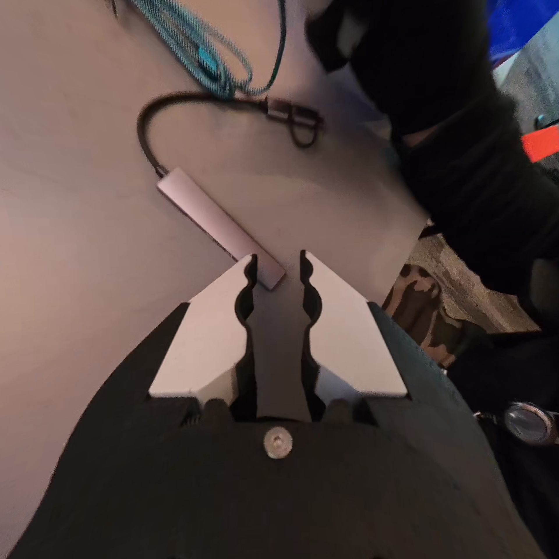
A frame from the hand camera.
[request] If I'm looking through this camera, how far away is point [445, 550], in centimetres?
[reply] 3.7cm
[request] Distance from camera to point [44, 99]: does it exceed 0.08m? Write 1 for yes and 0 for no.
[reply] 1
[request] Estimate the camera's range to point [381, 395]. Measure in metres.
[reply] 0.062m
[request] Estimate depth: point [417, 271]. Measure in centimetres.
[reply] 31.1cm
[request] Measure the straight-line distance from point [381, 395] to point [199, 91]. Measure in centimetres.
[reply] 22.3cm
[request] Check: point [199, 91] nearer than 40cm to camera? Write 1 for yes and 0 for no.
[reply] 1
